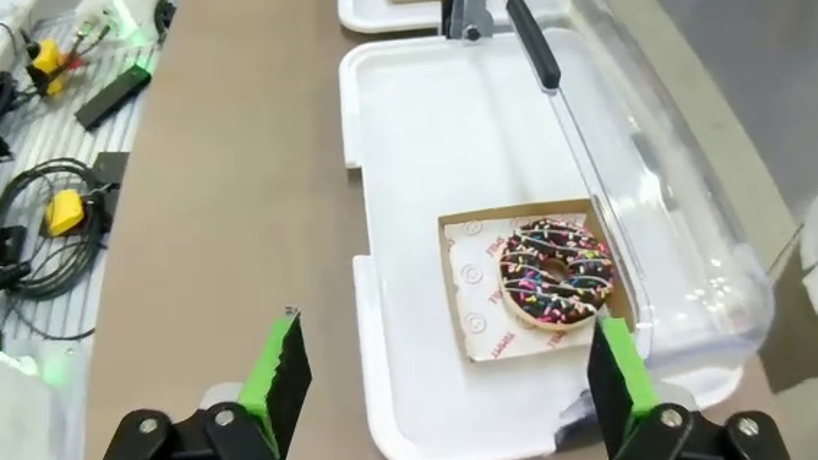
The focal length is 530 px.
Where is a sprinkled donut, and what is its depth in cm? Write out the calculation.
Position in the image: (557, 268)
Endpoints: (500, 263), (612, 289)
Size in the image = sqrt((612 - 500)**2 + (289 - 263)**2) = 115 px
True size ~ 9.2 cm
Depth = focal length * true size / size in the image = 530 * 9.2 / 115 = 42.4 cm
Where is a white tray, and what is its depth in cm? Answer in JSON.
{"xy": [444, 116], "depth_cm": 54.7}
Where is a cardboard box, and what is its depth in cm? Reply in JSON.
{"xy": [489, 331], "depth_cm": 40.2}
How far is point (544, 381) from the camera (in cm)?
37.3
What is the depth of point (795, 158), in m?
1.694
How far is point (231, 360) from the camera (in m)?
0.395
